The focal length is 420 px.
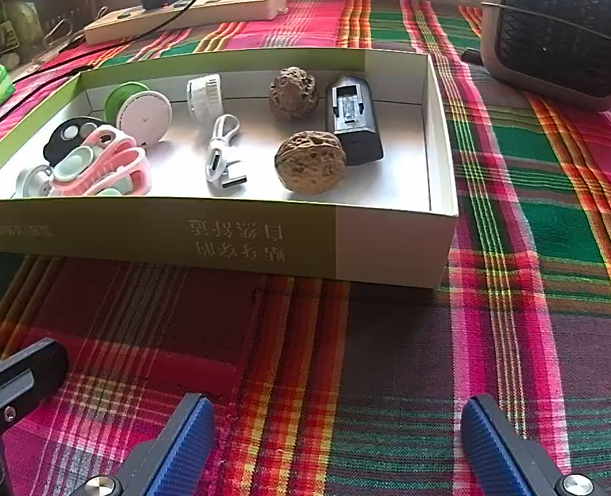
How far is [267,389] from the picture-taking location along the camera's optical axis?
0.125 metres

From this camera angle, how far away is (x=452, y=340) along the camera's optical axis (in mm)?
132

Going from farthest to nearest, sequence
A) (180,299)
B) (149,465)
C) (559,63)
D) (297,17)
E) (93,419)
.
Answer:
(297,17), (559,63), (180,299), (93,419), (149,465)

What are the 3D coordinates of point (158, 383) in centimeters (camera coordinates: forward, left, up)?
(12.8, 4.9, -4.3)

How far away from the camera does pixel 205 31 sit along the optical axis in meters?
0.396

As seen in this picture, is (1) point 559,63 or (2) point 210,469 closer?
(2) point 210,469

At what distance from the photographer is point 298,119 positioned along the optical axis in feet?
0.758

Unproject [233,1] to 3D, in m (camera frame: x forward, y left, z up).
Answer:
(0.403, 0.082, 0.273)

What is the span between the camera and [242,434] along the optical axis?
11.5 cm

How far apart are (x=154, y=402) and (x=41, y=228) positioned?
96 millimetres

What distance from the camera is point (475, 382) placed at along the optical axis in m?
0.121

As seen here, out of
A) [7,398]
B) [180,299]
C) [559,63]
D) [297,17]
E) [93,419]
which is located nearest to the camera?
[7,398]

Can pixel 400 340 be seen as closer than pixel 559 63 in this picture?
Yes

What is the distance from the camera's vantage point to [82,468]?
107 millimetres

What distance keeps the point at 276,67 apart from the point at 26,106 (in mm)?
262

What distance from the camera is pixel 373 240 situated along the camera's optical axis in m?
0.133

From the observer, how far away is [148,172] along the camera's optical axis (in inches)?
7.62

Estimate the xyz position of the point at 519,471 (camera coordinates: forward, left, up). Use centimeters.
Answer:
(6.9, -4.4, -4.5)

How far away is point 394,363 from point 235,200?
0.072 m

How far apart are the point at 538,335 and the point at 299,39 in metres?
0.319

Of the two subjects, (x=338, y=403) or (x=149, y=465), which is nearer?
(x=149, y=465)

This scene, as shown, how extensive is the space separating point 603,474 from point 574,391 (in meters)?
0.031

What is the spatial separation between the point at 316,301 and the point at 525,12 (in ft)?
0.797
